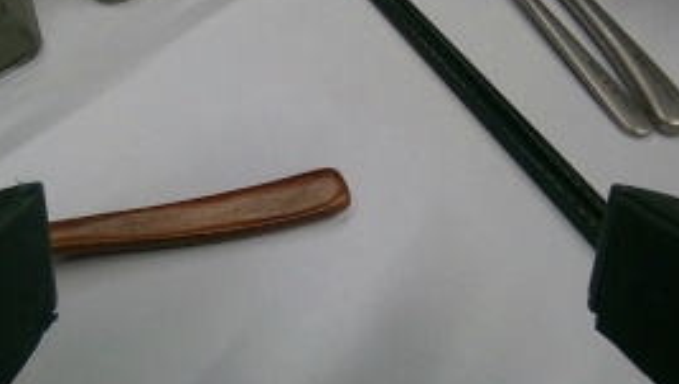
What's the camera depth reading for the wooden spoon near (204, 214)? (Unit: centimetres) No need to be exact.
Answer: 16
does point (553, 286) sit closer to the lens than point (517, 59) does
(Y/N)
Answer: Y.
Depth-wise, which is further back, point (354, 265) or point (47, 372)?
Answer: point (354, 265)
